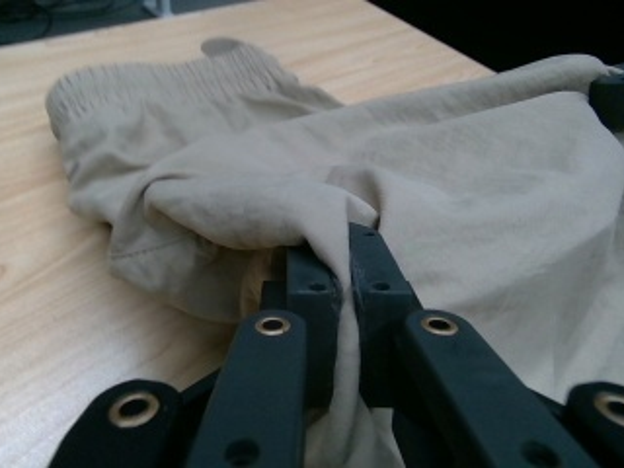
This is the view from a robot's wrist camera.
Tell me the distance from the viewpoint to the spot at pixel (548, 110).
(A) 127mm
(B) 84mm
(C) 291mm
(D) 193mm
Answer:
(D) 193mm
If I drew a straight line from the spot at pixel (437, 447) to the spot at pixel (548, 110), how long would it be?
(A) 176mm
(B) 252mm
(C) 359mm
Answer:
(A) 176mm
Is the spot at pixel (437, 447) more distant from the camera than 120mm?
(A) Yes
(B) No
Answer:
(B) No
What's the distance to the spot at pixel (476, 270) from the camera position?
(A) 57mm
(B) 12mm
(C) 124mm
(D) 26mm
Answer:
(C) 124mm
